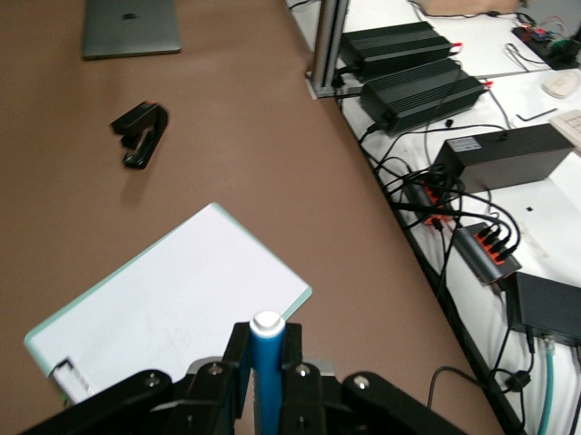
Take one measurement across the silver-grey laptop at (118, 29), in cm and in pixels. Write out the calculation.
Actual size ≈ 21.0 cm
Edge pixels: (83, 29), (177, 29)
Apparent size = 177 − 83 = 94 px
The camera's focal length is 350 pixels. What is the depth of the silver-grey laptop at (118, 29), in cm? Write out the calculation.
Distance = focal length × actual size / apparent size = 350 × 21.0 / 94 = 78.2 cm
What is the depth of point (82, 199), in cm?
56.1
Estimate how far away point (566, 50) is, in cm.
94.2
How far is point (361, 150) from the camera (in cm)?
67.8
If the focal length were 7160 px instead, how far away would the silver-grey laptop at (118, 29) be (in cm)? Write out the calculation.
Distance = focal length × actual size / apparent size = 7160 × 21.0 / 94 = 1599.6 cm
